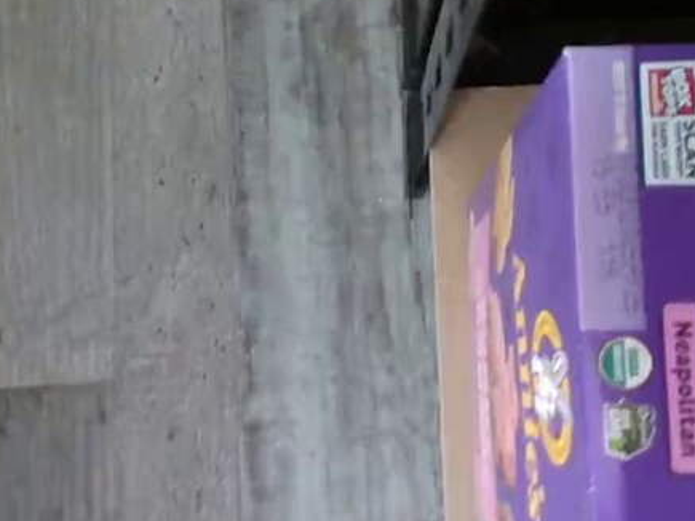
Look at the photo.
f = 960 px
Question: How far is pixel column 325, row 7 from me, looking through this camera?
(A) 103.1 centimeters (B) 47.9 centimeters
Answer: (B) 47.9 centimeters

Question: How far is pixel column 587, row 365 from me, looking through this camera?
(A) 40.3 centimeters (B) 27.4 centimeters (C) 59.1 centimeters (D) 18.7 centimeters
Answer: (D) 18.7 centimeters

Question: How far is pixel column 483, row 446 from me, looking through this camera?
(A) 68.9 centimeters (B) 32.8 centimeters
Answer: (B) 32.8 centimeters

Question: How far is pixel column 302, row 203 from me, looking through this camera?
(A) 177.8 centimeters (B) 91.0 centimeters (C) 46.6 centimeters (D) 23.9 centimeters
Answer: (C) 46.6 centimeters

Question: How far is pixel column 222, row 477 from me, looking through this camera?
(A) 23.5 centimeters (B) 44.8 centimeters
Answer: (B) 44.8 centimeters

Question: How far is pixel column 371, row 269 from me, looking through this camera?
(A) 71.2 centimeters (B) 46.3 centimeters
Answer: (B) 46.3 centimeters

